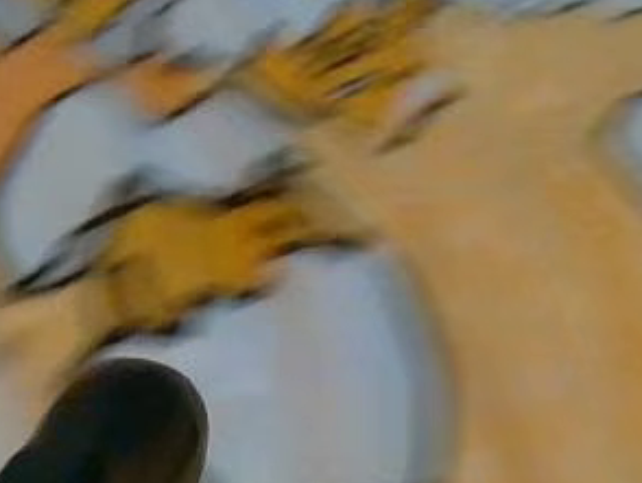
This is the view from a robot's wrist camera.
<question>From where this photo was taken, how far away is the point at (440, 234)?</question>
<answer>Estimated at 32.9 cm.</answer>
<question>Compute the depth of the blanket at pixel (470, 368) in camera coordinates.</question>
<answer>The blanket at pixel (470, 368) sits about 27.4 cm away.</answer>
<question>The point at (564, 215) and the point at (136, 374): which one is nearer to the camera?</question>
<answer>That would be the point at (136, 374).</answer>
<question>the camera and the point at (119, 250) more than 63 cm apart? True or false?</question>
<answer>false</answer>
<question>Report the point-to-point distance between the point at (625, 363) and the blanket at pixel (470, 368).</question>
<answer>Around 5.2 cm.</answer>
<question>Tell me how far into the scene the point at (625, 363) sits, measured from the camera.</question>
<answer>That's 27.7 cm.</answer>
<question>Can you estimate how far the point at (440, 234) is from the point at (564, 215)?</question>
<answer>5.3 cm or so.</answer>
